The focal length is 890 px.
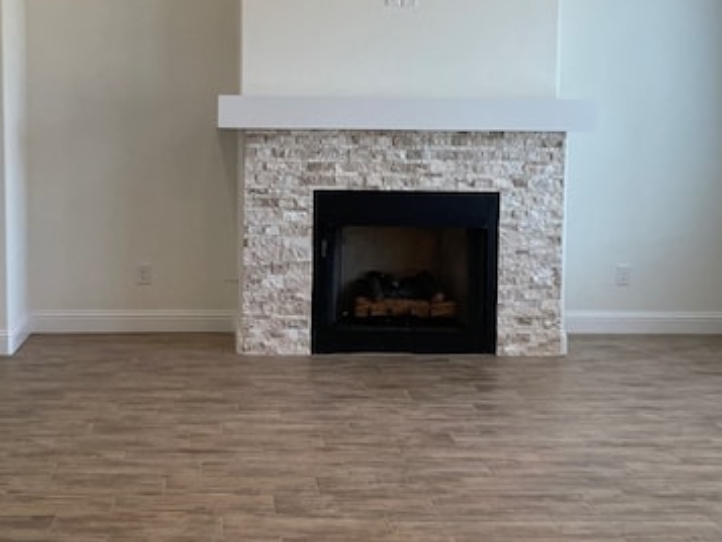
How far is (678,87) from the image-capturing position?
5.33 m

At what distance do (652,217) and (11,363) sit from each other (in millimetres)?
3697

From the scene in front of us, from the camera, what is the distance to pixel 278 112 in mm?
4479

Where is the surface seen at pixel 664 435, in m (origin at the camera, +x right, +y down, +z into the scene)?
(1.19, 0.64, 3.73)

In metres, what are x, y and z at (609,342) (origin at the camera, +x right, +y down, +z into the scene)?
(1.40, 0.40, 5.28)

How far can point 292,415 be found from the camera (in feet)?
12.4

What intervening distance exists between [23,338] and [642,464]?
321 centimetres

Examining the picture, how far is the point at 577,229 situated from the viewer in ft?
17.6

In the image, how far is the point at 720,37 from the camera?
5.33 m

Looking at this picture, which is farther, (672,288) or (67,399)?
(672,288)

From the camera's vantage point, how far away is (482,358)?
4.85m

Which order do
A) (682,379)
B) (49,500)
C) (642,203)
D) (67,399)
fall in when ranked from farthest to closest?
(642,203)
(682,379)
(67,399)
(49,500)

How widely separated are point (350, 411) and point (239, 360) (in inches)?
37.2

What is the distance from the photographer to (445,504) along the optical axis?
2.96 m

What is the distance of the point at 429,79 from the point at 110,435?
8.28ft

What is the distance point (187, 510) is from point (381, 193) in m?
2.33

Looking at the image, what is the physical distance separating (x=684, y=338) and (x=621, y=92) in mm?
1476

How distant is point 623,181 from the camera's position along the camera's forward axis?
5.36m

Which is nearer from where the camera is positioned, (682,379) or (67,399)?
(67,399)

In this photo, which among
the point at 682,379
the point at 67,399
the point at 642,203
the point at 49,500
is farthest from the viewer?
the point at 642,203

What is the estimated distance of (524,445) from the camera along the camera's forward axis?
3.54m

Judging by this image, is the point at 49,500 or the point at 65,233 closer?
the point at 49,500

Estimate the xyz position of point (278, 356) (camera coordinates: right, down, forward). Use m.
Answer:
(-0.44, 0.45, 4.73)
